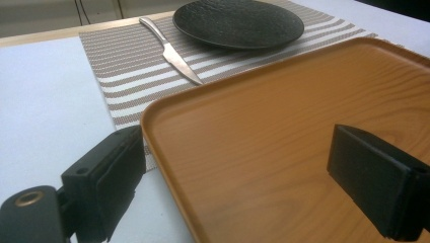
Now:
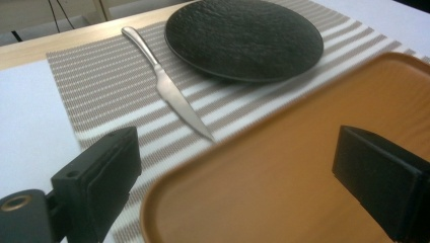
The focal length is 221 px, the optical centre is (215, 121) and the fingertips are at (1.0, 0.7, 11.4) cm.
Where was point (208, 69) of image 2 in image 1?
[205, 39]
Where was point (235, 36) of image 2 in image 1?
[232, 25]
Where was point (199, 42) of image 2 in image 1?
[201, 27]
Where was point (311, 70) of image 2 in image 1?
[295, 48]
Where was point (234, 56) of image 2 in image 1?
[229, 37]
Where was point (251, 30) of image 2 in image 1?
[245, 21]
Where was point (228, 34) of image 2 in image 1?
[226, 24]
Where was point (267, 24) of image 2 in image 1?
[259, 18]
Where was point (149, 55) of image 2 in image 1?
[159, 35]
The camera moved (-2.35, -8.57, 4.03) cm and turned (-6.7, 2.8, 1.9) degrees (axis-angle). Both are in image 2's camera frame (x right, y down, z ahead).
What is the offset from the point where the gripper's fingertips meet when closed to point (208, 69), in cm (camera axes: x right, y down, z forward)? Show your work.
Match in image 1: (205, 39)
Lens distortion: small
Corrected for the turn = (205, 39) rotated by (6.7, -2.8, -1.9) degrees = (190, 8)
Disparity in y = 8 - 69 = -61 px
Pixels from centre = 8 - 121 = -113 px
Depth = (focal length × move down - pixels from centre × move ahead) / disparity = (221 × (-8.57) - (-113) × 4.03) / (-61) = (-1893.97 - (-455.39)) / (-61) = -1438.58 / (-61) = 23.6 cm
Right of the camera = (x - centre x) × depth / focal length = (208 - 215) × 23.6 / 221 = -0.7 cm
Down from the camera = (y - centre y) × depth / focal length = (69 - 121) × 23.6 / 221 = -5.6 cm
Offset = (right, down, depth) - fingertips = (-0.7, -5.6, 23.6) - (1.0, 0.7, 11.4) = (-1.7, -6.3, 12.2) cm
Between the fingers? no
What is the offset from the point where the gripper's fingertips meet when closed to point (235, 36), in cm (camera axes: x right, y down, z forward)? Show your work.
Match in image 1: (232, 25)
Lens distortion: small
Corrected for the turn = (232, 25) rotated by (6.7, -2.8, -1.9) degrees = (218, -8)
Disparity in y = -8 - 36 = -44 px
Pixels from centre = -8 - 121 = -129 px
Depth = (focal length × move down - pixels from centre × move ahead) / disparity = (221 × (-8.57) - (-129) × 4.03) / (-44) = (-1893.97 - (-519.87)) / (-44) = -1374.1 / (-44) = 31.2 cm
Right of the camera = (x - centre x) × depth / focal length = (235 - 215) × 31.2 / 221 = 2.8 cm
Down from the camera = (y - centre y) × depth / focal length = (36 - 121) × 31.2 / 221 = -12.0 cm
Offset = (right, down, depth) - fingertips = (2.8, -12.0, 31.2) - (1.0, 0.7, 11.4) = (1.8, -12.7, 19.8) cm
Between the fingers? no
